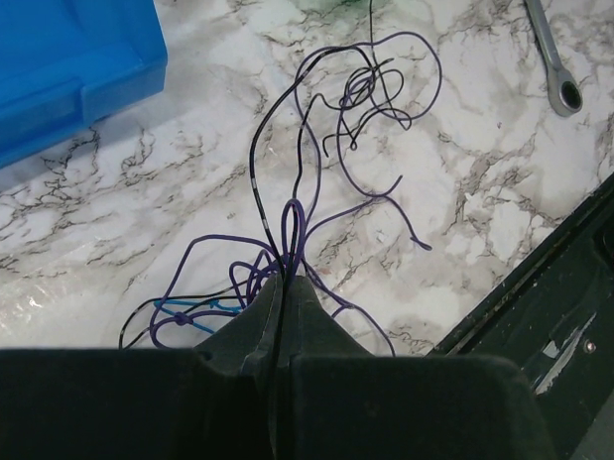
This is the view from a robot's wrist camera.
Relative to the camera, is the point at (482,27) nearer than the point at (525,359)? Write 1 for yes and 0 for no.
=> 0
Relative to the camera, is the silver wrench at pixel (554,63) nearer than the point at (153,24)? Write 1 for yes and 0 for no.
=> 0
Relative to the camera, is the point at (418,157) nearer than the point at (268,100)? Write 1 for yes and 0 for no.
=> 0
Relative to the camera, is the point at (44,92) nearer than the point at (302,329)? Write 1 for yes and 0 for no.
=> 0
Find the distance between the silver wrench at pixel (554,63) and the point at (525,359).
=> 28 centimetres
